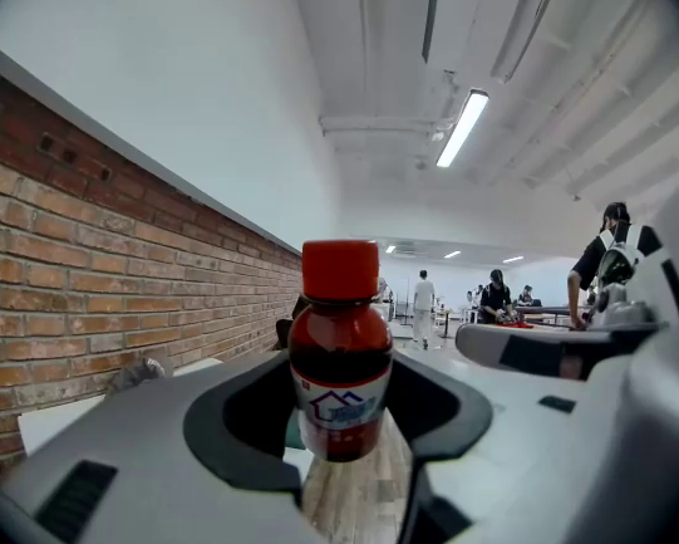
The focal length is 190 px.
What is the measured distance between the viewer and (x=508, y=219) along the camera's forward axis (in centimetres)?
299.4

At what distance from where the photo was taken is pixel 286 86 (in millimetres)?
893

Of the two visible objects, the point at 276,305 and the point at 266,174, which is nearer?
the point at 266,174

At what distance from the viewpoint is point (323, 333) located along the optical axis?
86 millimetres

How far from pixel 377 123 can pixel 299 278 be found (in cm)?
184.0

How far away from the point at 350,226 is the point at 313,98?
2248 mm

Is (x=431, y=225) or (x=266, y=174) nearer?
(x=266, y=174)

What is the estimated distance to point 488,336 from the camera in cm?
9.9

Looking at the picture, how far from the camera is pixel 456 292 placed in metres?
5.710

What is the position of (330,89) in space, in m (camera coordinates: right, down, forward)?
(-0.088, -1.953, 1.529)

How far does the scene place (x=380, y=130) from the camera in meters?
1.693

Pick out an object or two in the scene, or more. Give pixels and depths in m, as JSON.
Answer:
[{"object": "small bottle", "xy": [340, 349], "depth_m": 0.083}]

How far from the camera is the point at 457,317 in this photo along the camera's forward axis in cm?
566.9

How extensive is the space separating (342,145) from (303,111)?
1.305 meters

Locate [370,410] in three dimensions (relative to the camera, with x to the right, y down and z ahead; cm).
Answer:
(1.7, 7.3, 8.9)

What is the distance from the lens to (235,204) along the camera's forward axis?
0.714m

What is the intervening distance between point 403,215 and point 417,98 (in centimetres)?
198.2

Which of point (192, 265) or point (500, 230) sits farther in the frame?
point (500, 230)
